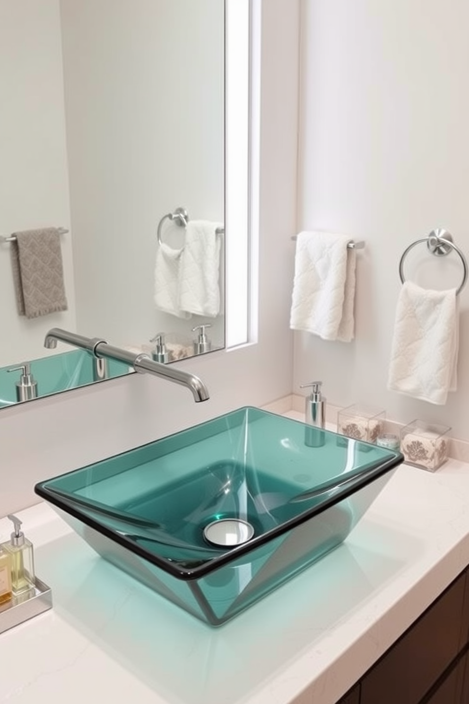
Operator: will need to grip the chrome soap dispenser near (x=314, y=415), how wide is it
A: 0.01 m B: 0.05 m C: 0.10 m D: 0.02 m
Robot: B
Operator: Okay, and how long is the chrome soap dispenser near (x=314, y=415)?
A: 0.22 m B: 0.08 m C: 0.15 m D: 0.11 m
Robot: C
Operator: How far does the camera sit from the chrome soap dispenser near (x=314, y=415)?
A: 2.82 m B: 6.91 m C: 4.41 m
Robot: A
